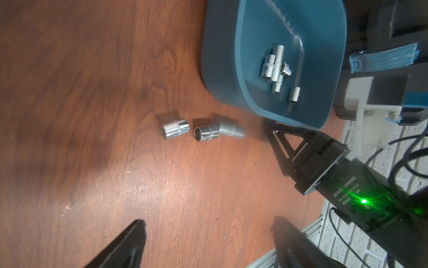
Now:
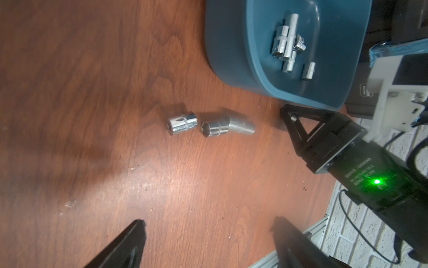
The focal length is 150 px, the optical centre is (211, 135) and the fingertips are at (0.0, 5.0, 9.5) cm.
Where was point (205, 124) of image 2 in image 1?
[197, 129]
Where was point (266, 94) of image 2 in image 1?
[252, 112]
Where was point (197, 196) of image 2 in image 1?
[191, 198]
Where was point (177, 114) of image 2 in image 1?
[170, 120]
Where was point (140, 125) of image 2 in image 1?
[136, 131]
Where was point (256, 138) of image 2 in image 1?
[247, 141]
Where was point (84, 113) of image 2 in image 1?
[84, 122]
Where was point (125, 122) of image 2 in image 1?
[122, 128]
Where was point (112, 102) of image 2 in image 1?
[109, 111]
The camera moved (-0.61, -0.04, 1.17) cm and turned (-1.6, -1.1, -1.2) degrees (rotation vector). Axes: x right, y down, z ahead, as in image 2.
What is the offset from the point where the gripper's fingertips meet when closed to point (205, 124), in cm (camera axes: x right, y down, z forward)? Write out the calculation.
Match in image 1: (197, 129)
Lens distortion: small
Without the rotation = (197, 129) rotated by (1.6, 1.1, 1.2) degrees = (200, 125)
Disparity in x = 200 − 205 = -5 px, too small to triangulate
Depth ≈ 15.7 cm
Right of the camera = (x − centre x) × depth ÷ focal length = (205 − 211) × 15.7 ÷ 150 = -0.6 cm
Down from the camera = (y − centre y) × depth ÷ focal length = (124 − 135) × 15.7 ÷ 150 = -1.2 cm
Offset = (right, down, depth) − fingertips = (-0.6, -1.2, 15.7) − (0.0, 5.0, 9.5) = (-0.6, -6.2, 6.2) cm
Is that point where the fingertips would close? no
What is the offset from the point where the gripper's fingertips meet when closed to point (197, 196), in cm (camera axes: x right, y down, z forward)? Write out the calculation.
Match in image 1: (191, 198)
Lens distortion: small
Without the rotation = (191, 198) rotated by (1.6, 1.1, 1.2) degrees = (193, 193)
Disparity in x = 193 − 197 = -4 px, too small to triangulate
Depth ≈ 18.2 cm
Right of the camera ≈ -1.7 cm
Down from the camera ≈ 6.9 cm
Offset = (right, down, depth) − fingertips = (-1.7, 6.9, 18.2) − (0.0, 5.0, 9.5) = (-1.7, 1.9, 8.7) cm
Is that point where the fingertips would close? no
